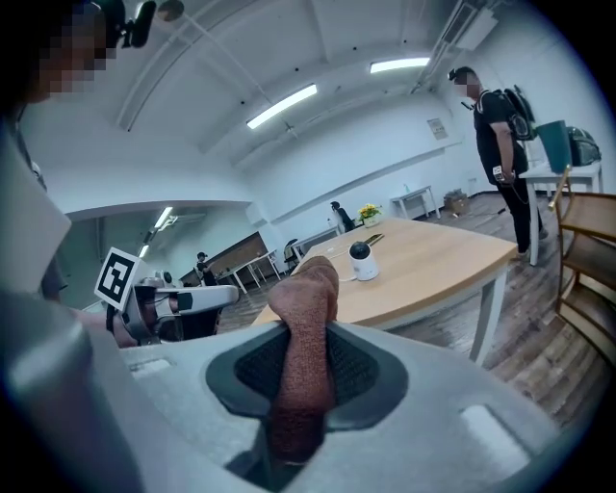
### If I'm looking through this camera, how far away is the surface at (258,303)? Answer in meters. Format: JSON
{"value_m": 2.68}

### What is the depth separation between the surface at (432,232) and the surface at (299,177), the farther of the two? Answer in meters. Format: JSON
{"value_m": 2.78}

### Please report the distance between the lens and the surface at (374,159). Answer in meters. Format: JSON
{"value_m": 2.84}

